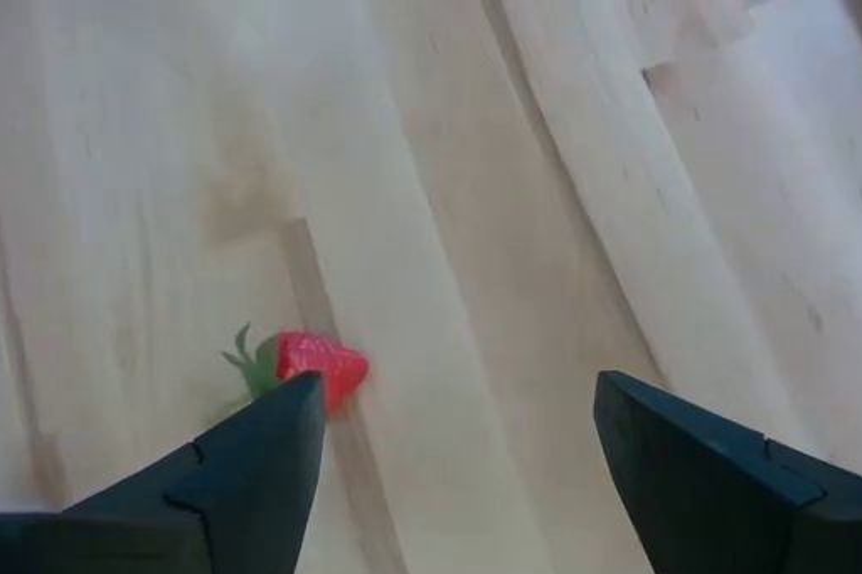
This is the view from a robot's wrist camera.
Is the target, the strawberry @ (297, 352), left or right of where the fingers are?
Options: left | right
left
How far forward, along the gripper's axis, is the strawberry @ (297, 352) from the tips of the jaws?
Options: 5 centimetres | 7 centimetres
5 centimetres
